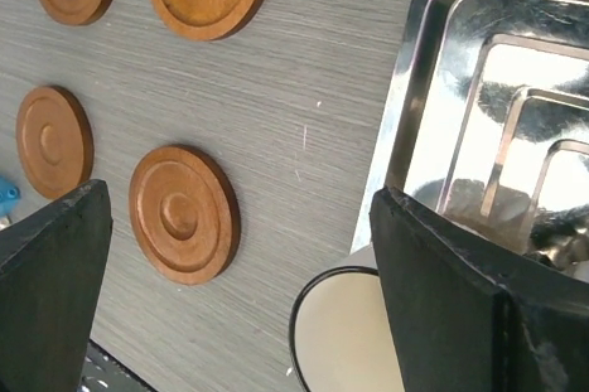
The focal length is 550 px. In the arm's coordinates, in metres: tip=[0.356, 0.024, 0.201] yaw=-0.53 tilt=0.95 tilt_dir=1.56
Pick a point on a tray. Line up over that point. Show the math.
Tray: pixel (563, 125)
Going straight down, the gripper lands at: (439, 136)
Error right in the image ≈ 0.061 m
Error up in the image ≈ 0.009 m
Image right, in the arm's axes = (cos(yaw), sin(yaw)) = (cos(-0.53), sin(-0.53)) = (0.863, -0.506)
Image up, in the arm's axes = (-sin(yaw), cos(yaw)) = (0.506, 0.863)
Move = error right × image right + error up × image up = 0.061 × (0.863, -0.506) + 0.009 × (0.506, 0.863) = (0.057, -0.023) m
Target = tip + move = (0.356, 0.024) + (0.057, -0.023) = (0.413, 0.001) m
Distance to move = √(0.057² + (-0.023)²) = 0.061 m
Lined up already (within 0.02 m)? 0.061 ≥ 0.02, so no
